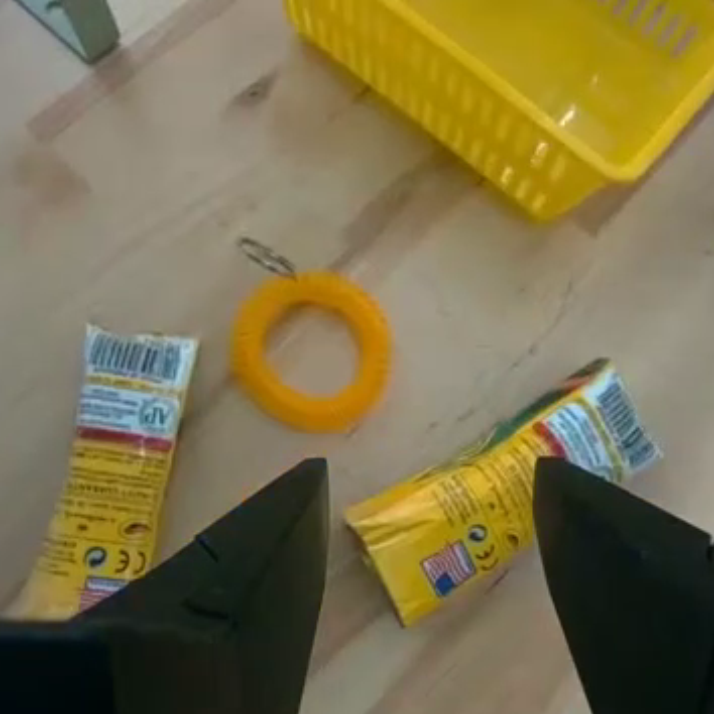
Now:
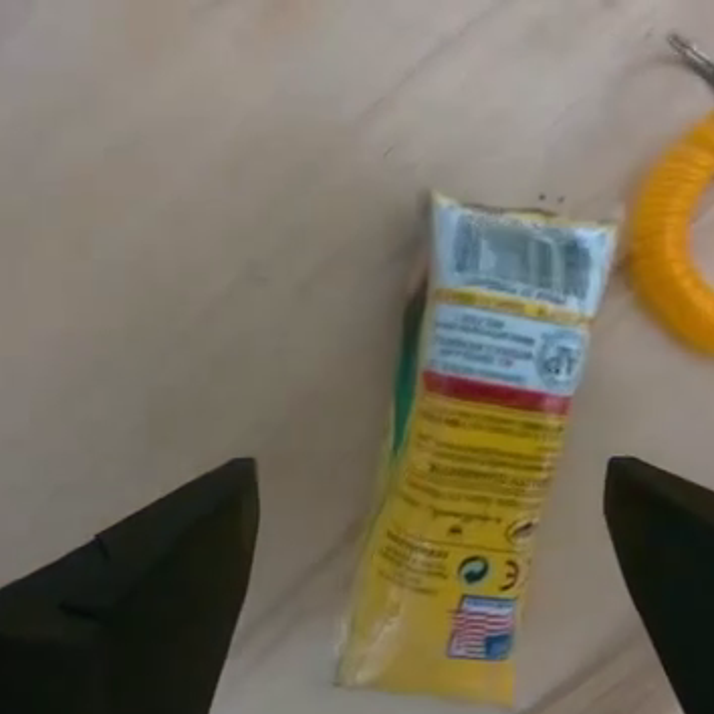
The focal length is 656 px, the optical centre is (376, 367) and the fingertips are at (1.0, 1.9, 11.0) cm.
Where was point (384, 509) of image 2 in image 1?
[48, 526]
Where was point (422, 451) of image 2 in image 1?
[65, 476]
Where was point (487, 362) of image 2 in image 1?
[105, 416]
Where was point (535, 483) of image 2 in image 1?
[139, 495]
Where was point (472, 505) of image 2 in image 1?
[95, 509]
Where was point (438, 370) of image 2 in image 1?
[77, 423]
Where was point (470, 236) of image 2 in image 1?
[102, 345]
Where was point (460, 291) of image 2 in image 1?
[92, 375]
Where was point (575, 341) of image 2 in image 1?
[166, 404]
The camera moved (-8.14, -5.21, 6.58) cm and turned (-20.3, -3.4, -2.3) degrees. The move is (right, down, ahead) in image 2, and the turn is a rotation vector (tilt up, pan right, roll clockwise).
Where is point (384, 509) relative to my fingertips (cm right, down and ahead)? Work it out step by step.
Same point in image 1: (48, 526)
Lens distortion: small
Corrected for the turn = (48, 526) rotated by (20.3, 3.4, 2.3) degrees = (100, 277)
Shift in x = 100 - 384 = -284 px
Pixels from centre = 100 - 376 = -276 px
Depth = (focal length * move right - pixels from centre * move ahead) / shift = (656 * (-8.14) - (-276) * 6.58) / (-284) = (-5339.84 - (-1816.08)) / (-284) = -3523.76 / (-284) = 12.4 cm
Right of the camera = (x - centre x) * depth / focal length = (384 - 376) * 12.4 / 656 = 0.2 cm
Down from the camera = (y - centre y) * depth / focal length = (509 - 367) * 12.4 / 656 = 2.7 cm
Offset = (right, down, depth) - fingertips = (0.2, 2.7, 12.4) - (1.0, 1.9, 11.0) = (-0.8, 0.8, 1.4) cm
Between the fingers? maybe
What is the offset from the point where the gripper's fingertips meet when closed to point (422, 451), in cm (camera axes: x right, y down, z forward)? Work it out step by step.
Same point in image 1: (65, 476)
Lens distortion: small
Corrected for the turn = (65, 476) rotated by (20.3, 3.4, 2.3) degrees = (110, 230)
Shift in x = 110 - 422 = -312 px
Pixels from centre = 110 - 376 = -266 px
Depth = (focal length * move right - pixels from centre * move ahead) / shift = (656 * (-8.14) - (-266) * 6.58) / (-312) = (-5339.84 - (-1750.28)) / (-312) = -3589.56 / (-312) = 11.5 cm
Right of the camera = (x - centre x) * depth / focal length = (422 - 376) * 11.5 / 656 = 0.8 cm
Down from the camera = (y - centre y) * depth / focal length = (451 - 367) * 11.5 / 656 = 1.5 cm
Offset = (right, down, depth) - fingertips = (0.8, 1.5, 11.5) - (1.0, 1.9, 11.0) = (-0.2, -0.4, 0.5) cm
Between the fingers? maybe
